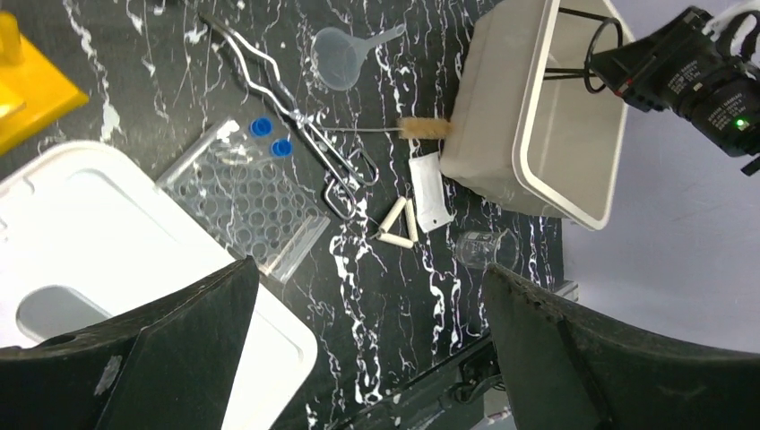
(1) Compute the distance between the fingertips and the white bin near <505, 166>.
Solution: about 31.0 centimetres
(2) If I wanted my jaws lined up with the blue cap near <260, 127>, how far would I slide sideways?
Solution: 10.0 centimetres left
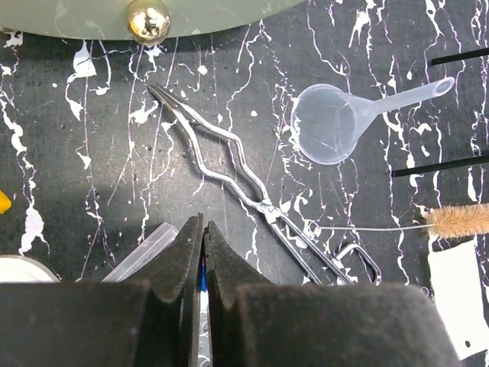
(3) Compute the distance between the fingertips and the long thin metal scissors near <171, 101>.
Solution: about 10.1 centimetres
